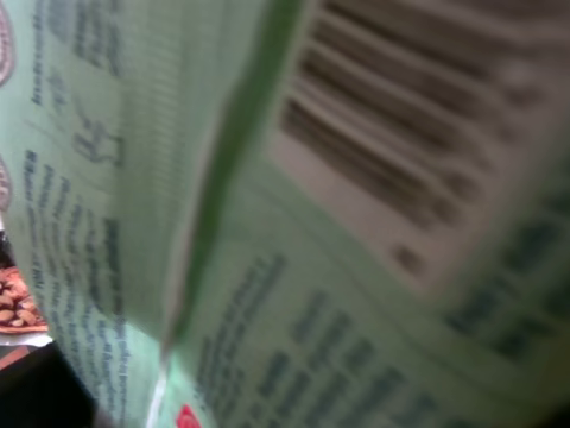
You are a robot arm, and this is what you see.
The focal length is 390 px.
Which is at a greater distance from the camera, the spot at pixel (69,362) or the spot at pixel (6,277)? Ranking the spot at pixel (69,362) and the spot at pixel (6,277) by depth, the farther comes out as the spot at pixel (6,277).
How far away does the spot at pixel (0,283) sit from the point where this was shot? The estimated depth of the spot at pixel (0,283) from the camera is 11.0 centimeters.
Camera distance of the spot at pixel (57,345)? The depth of the spot at pixel (57,345) is 6.5 centimeters.
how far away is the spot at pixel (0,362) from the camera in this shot The camera is separated from the spot at pixel (0,362) by 14.7 centimeters.
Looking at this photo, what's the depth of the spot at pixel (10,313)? The camera is separated from the spot at pixel (10,313) by 11.3 centimeters.
